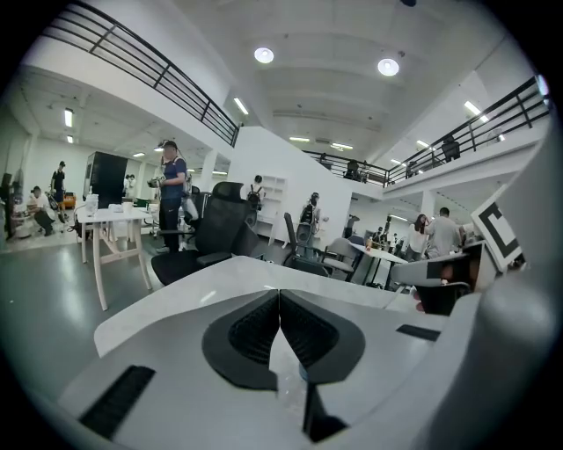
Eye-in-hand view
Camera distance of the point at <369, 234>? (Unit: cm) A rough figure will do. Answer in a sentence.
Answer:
The point at <369, 234> lies at roughly 501 centimeters from the camera.
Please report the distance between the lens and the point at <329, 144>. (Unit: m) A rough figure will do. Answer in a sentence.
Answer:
From the lens, the point at <329, 144> is about 6.33 meters away.
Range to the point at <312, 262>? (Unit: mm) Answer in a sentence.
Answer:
The point at <312, 262> lies at roughly 1026 millimeters from the camera.
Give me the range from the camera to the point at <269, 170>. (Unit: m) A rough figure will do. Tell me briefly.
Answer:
The point at <269, 170> sits 3.66 meters from the camera.
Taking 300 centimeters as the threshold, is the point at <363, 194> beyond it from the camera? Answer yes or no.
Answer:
yes
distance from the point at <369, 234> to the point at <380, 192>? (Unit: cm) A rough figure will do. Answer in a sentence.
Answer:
The actual distance between the point at <369, 234> and the point at <380, 192> is close to 180 centimeters.
